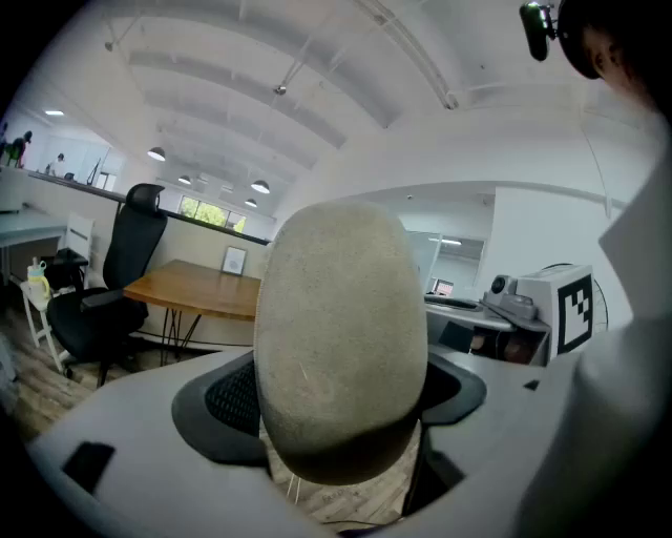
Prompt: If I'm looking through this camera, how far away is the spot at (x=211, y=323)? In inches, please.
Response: Around 37.5 in.

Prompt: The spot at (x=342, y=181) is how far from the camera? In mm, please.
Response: I'd estimate 2809 mm.

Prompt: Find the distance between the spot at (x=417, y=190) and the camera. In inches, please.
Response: I'd say 68.8 in.

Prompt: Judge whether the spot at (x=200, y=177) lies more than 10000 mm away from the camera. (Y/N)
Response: N

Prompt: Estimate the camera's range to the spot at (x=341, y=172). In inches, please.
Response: I'd say 113.6 in.

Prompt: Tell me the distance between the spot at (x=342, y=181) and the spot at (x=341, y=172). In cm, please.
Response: Estimated: 25.4 cm.

